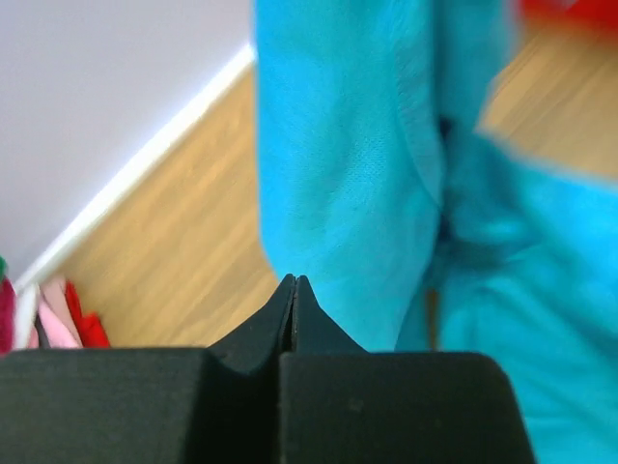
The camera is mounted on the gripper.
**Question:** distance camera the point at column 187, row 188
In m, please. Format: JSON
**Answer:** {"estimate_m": 0.501}

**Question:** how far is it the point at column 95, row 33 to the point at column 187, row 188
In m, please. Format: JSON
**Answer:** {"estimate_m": 0.204}

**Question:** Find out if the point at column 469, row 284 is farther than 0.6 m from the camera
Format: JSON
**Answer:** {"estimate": false}

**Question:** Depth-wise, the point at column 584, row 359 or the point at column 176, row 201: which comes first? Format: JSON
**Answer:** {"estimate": "point at column 584, row 359"}

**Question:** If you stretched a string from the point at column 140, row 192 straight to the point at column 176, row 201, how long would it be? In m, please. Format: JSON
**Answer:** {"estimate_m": 0.073}

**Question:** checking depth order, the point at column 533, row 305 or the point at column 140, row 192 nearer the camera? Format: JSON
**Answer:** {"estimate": "point at column 533, row 305"}

